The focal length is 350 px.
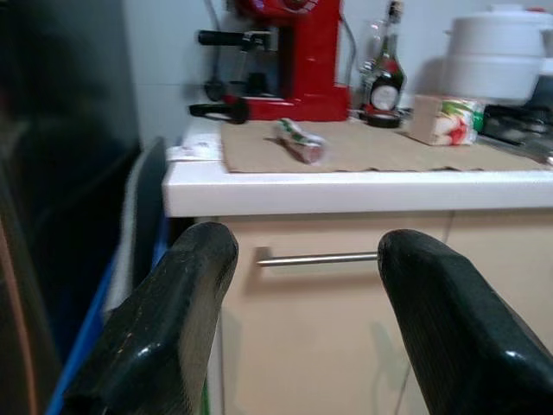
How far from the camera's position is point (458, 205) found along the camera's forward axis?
41.5 centimetres

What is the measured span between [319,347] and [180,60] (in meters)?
0.699

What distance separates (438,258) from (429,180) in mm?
363

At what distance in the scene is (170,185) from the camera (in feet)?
1.144

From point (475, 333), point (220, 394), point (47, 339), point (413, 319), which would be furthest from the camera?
point (220, 394)

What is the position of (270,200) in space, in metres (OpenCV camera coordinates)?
(-0.009, -0.009, 0.375)

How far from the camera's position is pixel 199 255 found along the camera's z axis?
0.076 meters

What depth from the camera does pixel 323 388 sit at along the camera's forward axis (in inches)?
21.13

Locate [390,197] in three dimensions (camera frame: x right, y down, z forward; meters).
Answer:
(0.124, -0.012, 0.397)

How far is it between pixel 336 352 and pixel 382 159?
10.98 inches

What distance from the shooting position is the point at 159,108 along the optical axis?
0.857 m

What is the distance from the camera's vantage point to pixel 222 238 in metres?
0.094

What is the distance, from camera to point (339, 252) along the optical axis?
1.398ft

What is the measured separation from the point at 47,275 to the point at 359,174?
35.9 centimetres

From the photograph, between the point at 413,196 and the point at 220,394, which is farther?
the point at 220,394

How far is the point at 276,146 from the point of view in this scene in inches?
19.79

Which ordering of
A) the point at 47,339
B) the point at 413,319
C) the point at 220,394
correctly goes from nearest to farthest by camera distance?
the point at 413,319
the point at 47,339
the point at 220,394

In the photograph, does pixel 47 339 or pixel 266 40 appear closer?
pixel 47 339

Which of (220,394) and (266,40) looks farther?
(266,40)

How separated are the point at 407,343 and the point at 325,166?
0.358 meters

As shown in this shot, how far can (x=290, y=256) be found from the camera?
0.417 meters

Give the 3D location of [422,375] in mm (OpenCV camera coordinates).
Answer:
(30, 35, 74)

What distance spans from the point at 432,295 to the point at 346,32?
2.767 feet
